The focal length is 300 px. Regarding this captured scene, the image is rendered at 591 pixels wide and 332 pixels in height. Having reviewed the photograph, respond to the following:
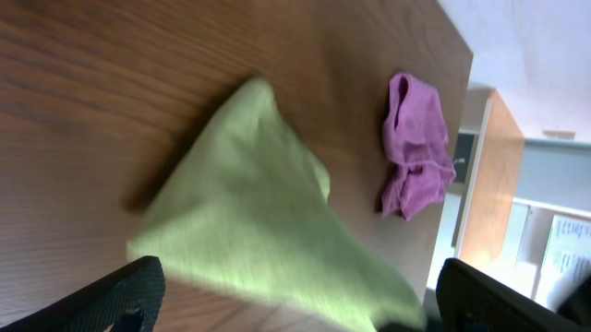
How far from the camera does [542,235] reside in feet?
9.749

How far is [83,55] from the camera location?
0.200 metres

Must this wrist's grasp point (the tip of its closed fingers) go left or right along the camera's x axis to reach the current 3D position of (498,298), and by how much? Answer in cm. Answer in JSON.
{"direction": "right", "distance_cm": 4.6}

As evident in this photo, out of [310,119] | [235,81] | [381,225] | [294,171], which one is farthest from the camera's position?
[381,225]

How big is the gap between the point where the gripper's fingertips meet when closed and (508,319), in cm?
5.6

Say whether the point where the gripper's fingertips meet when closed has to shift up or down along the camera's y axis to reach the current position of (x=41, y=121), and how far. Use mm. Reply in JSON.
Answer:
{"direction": "up", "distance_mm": 63}

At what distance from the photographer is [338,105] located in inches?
16.61

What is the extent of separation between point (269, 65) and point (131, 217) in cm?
19.7

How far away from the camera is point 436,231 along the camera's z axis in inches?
35.02

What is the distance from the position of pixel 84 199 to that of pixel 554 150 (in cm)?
329.6

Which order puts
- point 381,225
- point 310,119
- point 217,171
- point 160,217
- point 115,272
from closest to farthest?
point 115,272 < point 160,217 < point 217,171 < point 310,119 < point 381,225

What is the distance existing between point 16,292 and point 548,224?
3873mm

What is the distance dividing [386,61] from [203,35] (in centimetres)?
33.7

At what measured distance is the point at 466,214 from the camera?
1132 mm

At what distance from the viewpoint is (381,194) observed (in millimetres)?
575

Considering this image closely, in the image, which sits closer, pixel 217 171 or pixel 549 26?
pixel 217 171

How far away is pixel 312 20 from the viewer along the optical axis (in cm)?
35.4

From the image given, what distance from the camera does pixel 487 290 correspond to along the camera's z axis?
0.071 metres

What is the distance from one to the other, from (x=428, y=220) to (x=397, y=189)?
299 millimetres

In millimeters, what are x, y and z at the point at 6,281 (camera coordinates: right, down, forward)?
(-189, 74, 192)

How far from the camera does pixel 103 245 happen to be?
0.231 m

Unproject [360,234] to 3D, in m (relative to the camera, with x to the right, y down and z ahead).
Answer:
(0.113, 0.123, 0.541)

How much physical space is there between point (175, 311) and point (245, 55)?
25.8cm

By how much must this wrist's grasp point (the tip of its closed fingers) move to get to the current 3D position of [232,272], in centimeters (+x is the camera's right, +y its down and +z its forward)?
(-5.0, 4.8, 13.5)

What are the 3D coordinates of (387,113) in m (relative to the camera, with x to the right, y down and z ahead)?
(0.159, -0.094, 0.533)

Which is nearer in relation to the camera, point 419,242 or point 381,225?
point 381,225
